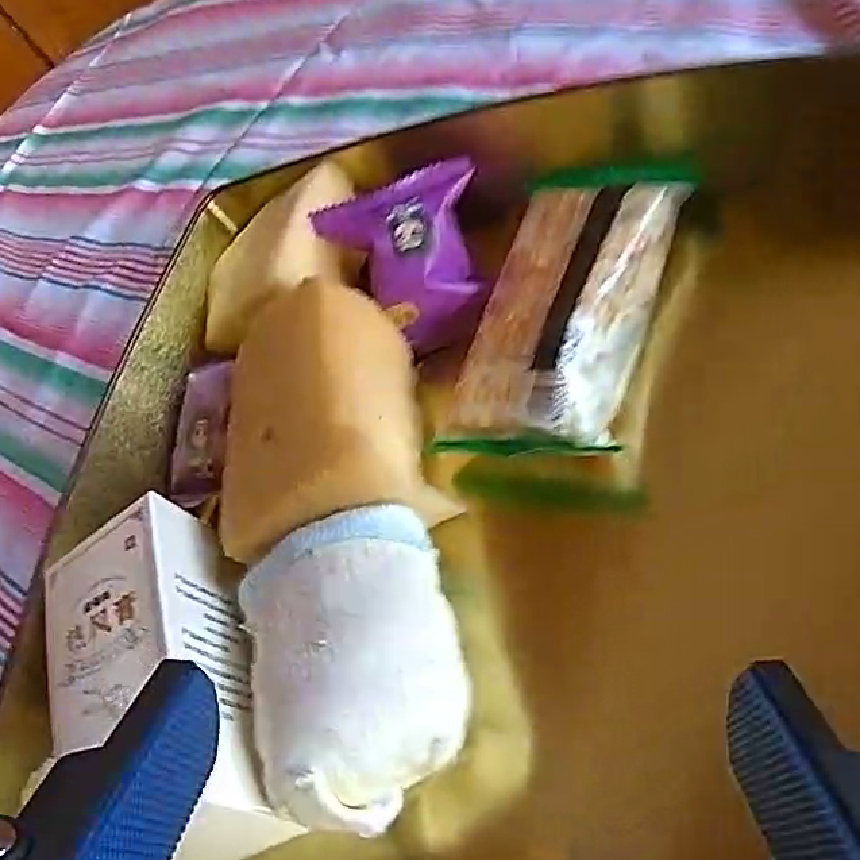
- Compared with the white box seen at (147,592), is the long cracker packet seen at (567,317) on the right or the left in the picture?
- Right
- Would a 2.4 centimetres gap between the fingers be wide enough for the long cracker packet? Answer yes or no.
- No
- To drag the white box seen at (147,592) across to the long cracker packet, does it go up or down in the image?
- Up
